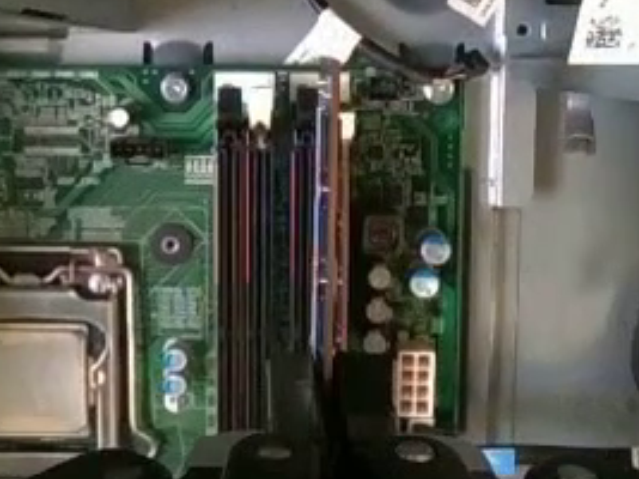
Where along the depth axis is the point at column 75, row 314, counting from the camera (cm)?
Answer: ~26.2 cm
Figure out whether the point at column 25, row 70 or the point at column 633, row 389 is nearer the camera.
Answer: the point at column 25, row 70
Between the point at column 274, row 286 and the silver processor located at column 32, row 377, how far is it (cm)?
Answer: ~7.2 cm
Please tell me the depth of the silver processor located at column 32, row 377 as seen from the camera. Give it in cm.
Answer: ~26.3 cm
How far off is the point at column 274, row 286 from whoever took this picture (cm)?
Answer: ~26.2 cm
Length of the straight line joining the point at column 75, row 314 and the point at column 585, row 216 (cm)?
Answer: ~15.1 cm
